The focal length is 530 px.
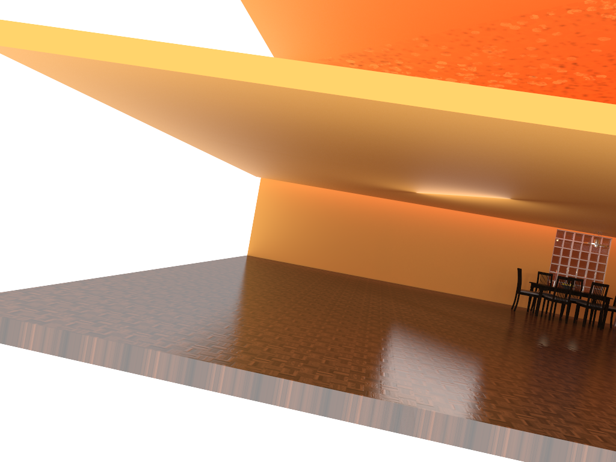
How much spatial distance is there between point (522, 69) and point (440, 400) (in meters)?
7.60

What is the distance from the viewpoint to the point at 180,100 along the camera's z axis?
420 cm

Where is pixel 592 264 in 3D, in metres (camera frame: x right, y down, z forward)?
(5.80, 0.68, 10.88)

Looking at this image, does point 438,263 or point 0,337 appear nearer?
point 0,337

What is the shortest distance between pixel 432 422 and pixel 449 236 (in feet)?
28.0

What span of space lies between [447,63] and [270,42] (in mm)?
3312

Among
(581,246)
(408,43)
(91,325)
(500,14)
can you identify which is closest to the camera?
(91,325)

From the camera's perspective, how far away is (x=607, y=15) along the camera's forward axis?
6.77 meters

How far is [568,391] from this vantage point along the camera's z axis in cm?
418

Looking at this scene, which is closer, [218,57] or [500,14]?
[218,57]

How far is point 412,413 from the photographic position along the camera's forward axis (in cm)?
308

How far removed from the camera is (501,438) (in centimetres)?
301

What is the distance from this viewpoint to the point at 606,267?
10.8 metres

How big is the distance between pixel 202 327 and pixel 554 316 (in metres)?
8.15

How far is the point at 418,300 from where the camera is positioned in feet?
28.9

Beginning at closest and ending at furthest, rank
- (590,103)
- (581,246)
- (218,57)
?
(590,103) < (218,57) < (581,246)

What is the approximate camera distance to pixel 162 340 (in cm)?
355

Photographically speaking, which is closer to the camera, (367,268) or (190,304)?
(190,304)

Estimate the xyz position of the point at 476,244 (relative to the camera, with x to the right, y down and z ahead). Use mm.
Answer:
(3533, 283, 11170)

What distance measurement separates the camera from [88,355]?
334cm

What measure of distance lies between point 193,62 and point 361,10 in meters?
5.40

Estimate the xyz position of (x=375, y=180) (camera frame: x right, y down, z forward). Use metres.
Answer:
(0.98, -0.73, 7.73)

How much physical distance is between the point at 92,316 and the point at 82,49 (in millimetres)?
1838
